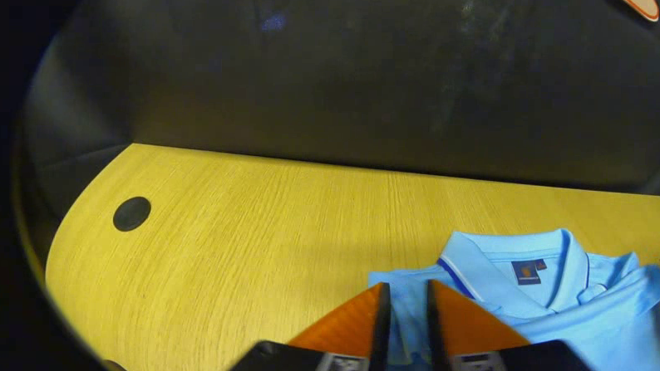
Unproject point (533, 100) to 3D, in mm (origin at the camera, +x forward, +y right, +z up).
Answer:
(192, 194, 98)

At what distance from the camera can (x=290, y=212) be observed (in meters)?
0.237

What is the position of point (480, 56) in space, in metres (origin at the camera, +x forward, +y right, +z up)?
(0.173, 0.119, 0.126)

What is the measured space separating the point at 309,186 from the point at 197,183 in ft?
0.412

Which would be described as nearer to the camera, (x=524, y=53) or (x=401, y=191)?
(x=524, y=53)

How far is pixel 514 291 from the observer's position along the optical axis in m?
0.151

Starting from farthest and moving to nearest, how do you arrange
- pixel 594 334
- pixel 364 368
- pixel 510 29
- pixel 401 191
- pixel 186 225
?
pixel 401 191 > pixel 186 225 > pixel 510 29 > pixel 594 334 > pixel 364 368

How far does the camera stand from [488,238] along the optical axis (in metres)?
0.196

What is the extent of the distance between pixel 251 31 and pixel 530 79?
0.257 metres

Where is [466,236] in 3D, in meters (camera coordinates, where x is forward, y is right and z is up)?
(0.198, 0.112, -0.051)

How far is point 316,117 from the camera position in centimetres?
23.8

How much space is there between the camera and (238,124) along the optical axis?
252 mm

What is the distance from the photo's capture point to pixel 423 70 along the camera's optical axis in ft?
0.630

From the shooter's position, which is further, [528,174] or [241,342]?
[528,174]

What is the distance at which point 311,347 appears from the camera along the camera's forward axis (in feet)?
0.268

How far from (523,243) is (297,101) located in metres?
0.254

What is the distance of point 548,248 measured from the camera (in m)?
0.179

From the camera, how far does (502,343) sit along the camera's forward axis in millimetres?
65

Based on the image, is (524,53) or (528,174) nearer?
(524,53)

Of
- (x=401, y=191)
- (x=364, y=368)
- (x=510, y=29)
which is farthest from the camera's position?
(x=401, y=191)

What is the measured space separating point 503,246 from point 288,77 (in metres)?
0.251

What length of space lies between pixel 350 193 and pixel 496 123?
0.553ft

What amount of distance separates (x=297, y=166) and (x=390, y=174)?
10.2cm
